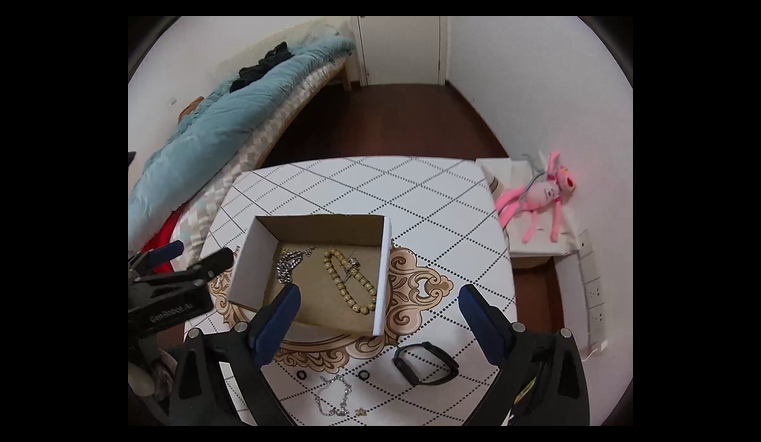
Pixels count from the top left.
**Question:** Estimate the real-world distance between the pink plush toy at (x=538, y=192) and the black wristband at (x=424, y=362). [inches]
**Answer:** 26.0 inches

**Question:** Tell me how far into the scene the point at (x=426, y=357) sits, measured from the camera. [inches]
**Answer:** 7.3 inches

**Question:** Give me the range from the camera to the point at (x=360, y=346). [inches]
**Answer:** 7.8 inches

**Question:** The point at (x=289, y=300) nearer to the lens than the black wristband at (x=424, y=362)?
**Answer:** yes

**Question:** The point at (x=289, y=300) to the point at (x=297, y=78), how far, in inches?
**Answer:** 40.0 inches

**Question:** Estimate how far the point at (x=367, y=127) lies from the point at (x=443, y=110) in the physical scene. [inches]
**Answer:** 25.6 inches

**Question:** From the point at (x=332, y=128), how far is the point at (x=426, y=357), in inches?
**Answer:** 56.3 inches

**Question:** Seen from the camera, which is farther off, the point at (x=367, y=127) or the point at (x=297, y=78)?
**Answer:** the point at (x=367, y=127)

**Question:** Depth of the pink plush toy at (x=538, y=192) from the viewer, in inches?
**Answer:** 19.7 inches

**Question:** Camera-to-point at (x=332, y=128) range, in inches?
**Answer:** 48.8 inches

